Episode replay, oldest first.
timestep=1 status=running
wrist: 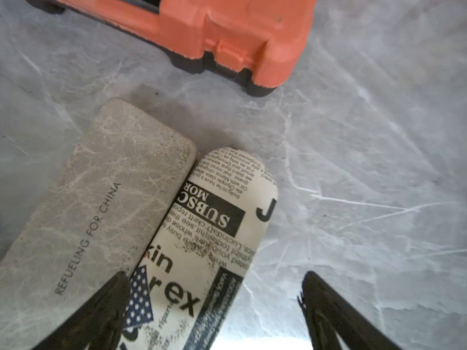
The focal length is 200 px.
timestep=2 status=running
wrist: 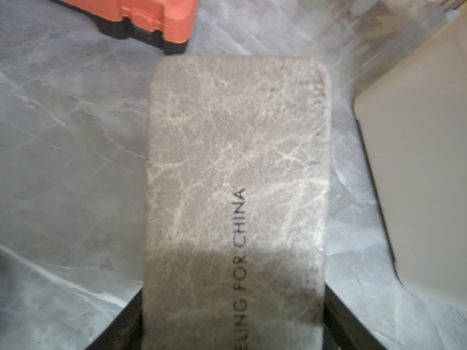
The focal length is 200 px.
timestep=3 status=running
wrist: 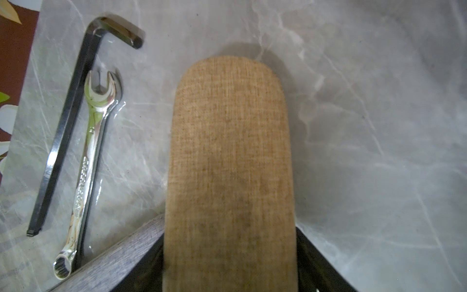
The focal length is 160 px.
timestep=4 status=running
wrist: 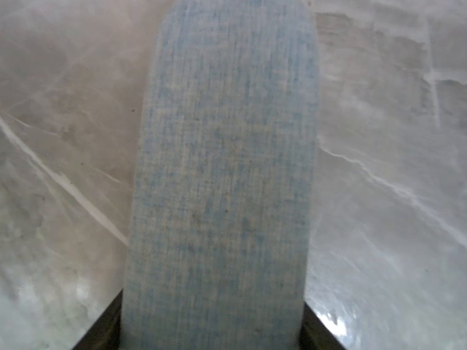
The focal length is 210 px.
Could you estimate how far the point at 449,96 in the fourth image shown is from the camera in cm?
In camera coordinates, the point at 449,96 in the fourth image shown has a depth of 12 cm.
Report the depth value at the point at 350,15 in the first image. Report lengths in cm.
Relative to the camera, the point at 350,15 in the first image sits at a depth of 20 cm.
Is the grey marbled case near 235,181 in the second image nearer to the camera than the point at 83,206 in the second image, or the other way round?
Comparing how far the point at 83,206 in the second image and the grey marbled case near 235,181 in the second image are from the camera, the nearer is the grey marbled case near 235,181 in the second image.
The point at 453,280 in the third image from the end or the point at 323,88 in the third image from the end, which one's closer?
Of the point at 323,88 in the third image from the end and the point at 453,280 in the third image from the end, the camera is closer to the point at 323,88 in the third image from the end.
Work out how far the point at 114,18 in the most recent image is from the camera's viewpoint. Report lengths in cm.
Seen from the camera, the point at 114,18 in the most recent image lies at a depth of 11 cm.
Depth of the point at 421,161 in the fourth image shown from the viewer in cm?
The point at 421,161 in the fourth image shown lies at roughly 11 cm from the camera.
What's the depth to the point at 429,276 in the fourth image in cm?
The point at 429,276 in the fourth image lies at roughly 11 cm from the camera.
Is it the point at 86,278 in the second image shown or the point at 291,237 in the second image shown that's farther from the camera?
Comparing how far the point at 86,278 in the second image shown and the point at 291,237 in the second image shown are from the camera, the farther is the point at 86,278 in the second image shown.
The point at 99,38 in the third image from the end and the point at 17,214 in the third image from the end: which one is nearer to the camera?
Of the point at 99,38 in the third image from the end and the point at 17,214 in the third image from the end, nearest the camera position is the point at 17,214 in the third image from the end.
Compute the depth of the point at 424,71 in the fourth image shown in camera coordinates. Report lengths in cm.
The point at 424,71 in the fourth image shown lies at roughly 12 cm from the camera.
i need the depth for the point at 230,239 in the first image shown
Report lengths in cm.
The point at 230,239 in the first image shown sits 12 cm from the camera.
